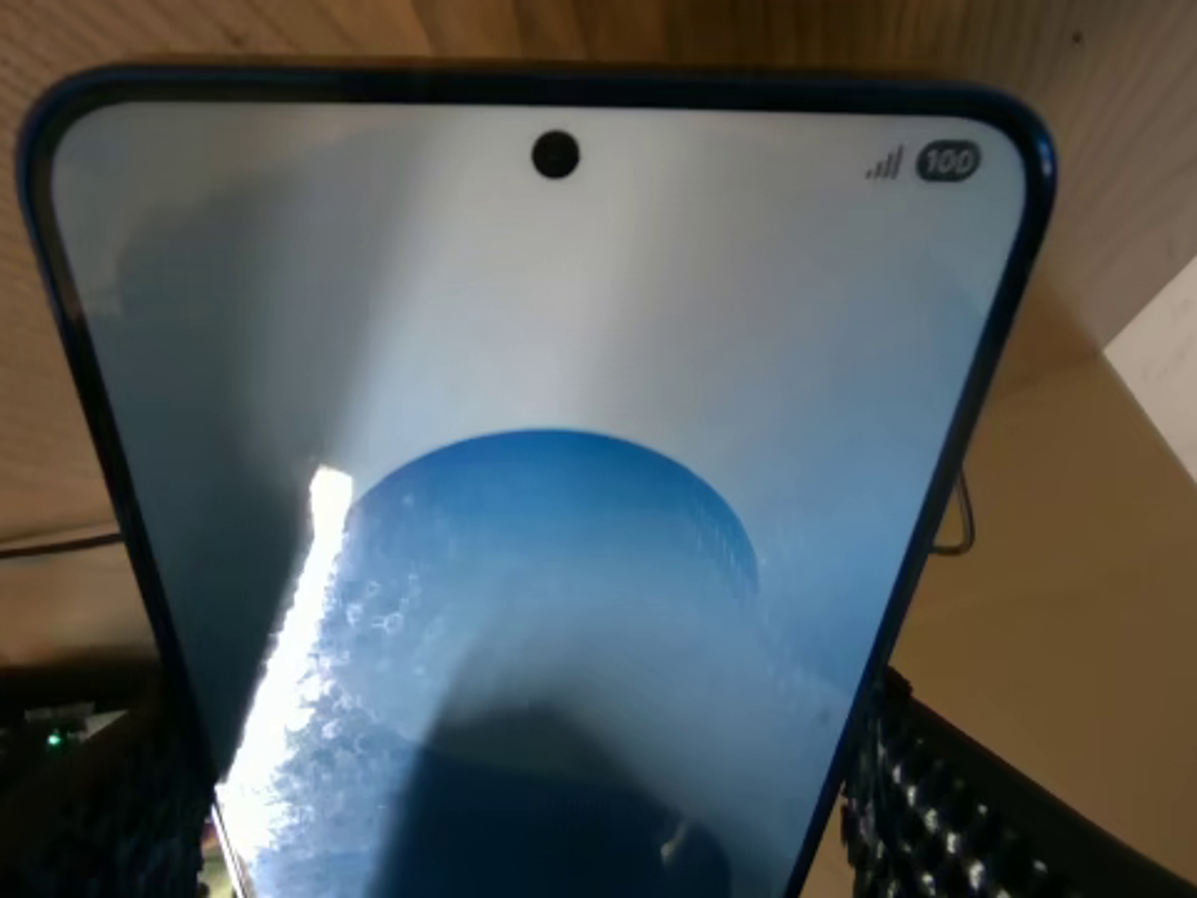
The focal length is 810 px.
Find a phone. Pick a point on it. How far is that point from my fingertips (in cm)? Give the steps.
Where the fingertips would meet: pixel (527, 736), depth ≈ 9.5 cm
Phone: pixel (537, 337), depth ≈ 6.7 cm
Forward = object depth − fingertip depth = 6.7 − 9.5 = -2.8 cm
Right of the fingertips ≈ 0.1 cm
Down from the fingertips ≈ -4.3 cm
Total distance = √(forward² + right² + down²) = √((-2.8)² + 0.1² + (-4.3)²) = 5.1 cm
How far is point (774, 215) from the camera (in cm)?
6.2
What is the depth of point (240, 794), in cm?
9.1
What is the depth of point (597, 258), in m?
0.064
